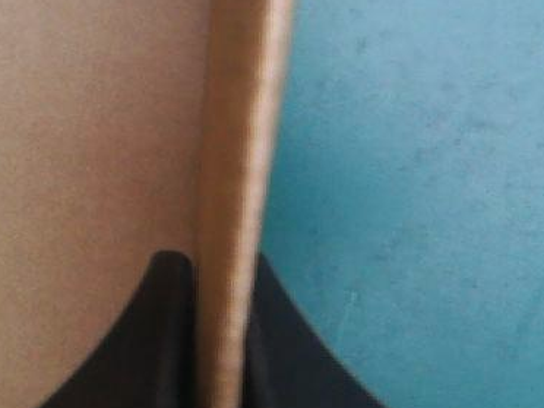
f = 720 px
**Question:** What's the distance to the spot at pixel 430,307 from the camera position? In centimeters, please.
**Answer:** 19.0 cm.

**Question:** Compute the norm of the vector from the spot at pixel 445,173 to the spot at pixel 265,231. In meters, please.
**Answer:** Roughly 0.046 m in a straight line.

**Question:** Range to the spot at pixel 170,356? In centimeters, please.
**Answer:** Looks like 8.9 cm.

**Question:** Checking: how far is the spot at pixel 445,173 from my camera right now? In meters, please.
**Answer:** Somewhere near 0.183 m.

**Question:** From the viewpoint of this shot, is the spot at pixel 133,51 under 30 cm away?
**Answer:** Yes.

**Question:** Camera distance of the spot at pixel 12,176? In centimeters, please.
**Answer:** It's about 16.1 cm away.

